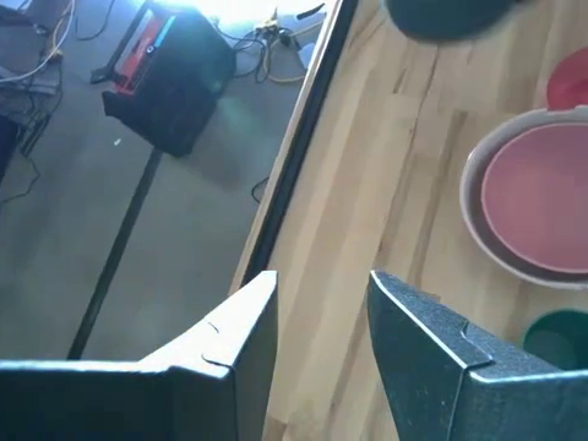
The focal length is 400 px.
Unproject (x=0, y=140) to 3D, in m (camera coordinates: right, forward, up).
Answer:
(-1.605, 2.111, 0.439)

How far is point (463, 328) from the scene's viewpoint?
7.1cm

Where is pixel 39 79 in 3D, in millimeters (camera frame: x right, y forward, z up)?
(-1482, 2260, 825)

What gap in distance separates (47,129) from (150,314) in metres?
1.29

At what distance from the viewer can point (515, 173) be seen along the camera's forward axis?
0.41 metres

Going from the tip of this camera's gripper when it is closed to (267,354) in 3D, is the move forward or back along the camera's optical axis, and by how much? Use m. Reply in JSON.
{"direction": "back", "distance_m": 0.027}

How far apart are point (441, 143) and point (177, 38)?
49.40 inches

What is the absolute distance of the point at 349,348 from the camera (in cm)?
48.6

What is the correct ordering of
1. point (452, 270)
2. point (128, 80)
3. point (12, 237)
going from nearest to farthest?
point (452, 270), point (128, 80), point (12, 237)

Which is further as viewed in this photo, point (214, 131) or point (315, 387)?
point (214, 131)

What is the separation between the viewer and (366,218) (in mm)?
528

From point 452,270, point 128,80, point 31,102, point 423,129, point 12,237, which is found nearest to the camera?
point 452,270

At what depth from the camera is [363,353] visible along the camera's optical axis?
1.574 feet

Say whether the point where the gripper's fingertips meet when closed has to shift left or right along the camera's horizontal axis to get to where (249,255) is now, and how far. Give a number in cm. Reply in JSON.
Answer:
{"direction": "left", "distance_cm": 7.0}

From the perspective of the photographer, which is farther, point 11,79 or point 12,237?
point 11,79

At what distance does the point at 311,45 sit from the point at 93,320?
4.834 feet

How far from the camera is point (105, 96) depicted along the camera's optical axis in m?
1.42

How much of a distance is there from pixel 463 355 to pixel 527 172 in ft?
1.36

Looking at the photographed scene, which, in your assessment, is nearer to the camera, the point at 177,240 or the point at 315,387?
the point at 315,387

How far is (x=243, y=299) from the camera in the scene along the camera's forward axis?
0.08 metres

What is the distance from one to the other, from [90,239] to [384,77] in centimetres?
161.8

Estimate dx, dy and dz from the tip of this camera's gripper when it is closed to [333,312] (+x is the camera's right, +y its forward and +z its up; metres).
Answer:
(0.043, 0.397, -0.098)

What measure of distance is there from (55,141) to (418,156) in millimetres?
2118

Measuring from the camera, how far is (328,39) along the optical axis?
619 millimetres

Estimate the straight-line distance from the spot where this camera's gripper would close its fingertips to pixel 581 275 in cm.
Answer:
35.6

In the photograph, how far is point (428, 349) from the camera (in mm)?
69

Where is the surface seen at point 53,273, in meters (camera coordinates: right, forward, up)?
(-1.115, 1.792, -0.247)
